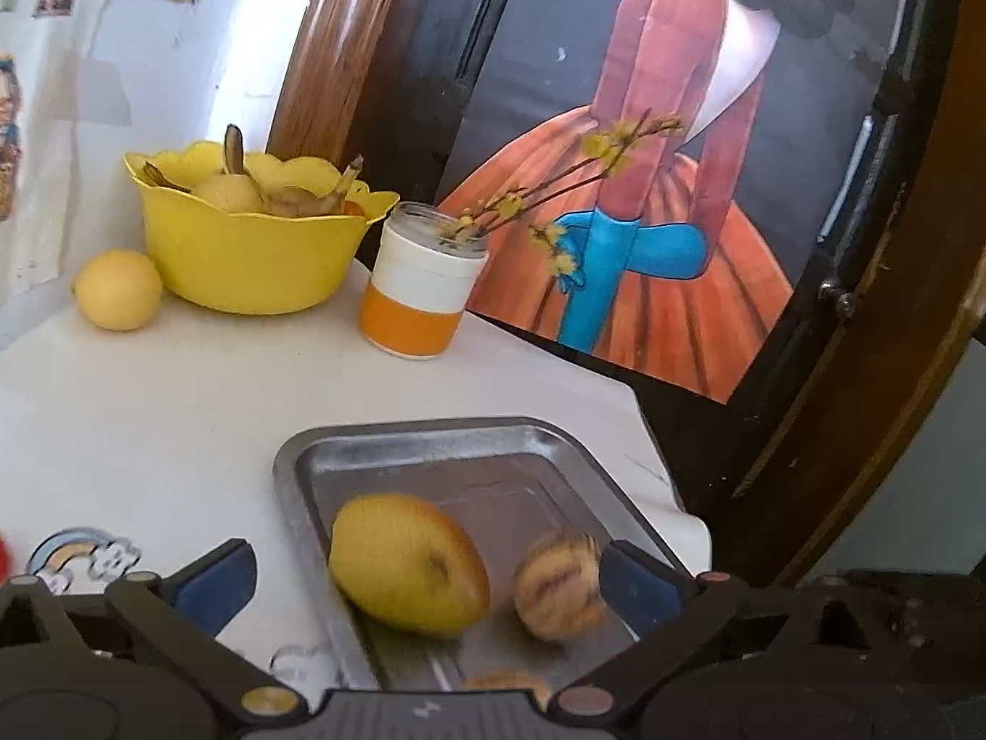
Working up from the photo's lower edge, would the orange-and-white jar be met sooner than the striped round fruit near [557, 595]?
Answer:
no
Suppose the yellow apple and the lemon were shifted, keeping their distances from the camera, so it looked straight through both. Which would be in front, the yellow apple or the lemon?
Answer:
the yellow apple
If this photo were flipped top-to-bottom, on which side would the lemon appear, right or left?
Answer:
left
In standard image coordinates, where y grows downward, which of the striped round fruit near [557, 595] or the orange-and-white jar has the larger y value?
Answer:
the striped round fruit
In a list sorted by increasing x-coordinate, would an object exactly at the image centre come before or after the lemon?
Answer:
after
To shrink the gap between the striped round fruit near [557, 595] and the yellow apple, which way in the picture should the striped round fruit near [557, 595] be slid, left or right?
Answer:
left
